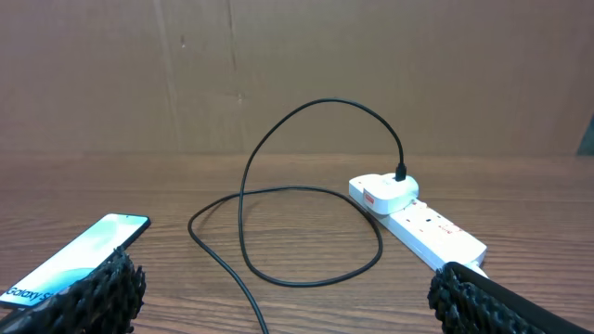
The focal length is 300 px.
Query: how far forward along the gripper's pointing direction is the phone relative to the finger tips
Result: 26.1 centimetres
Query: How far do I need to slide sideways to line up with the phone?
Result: left by 24.2 centimetres
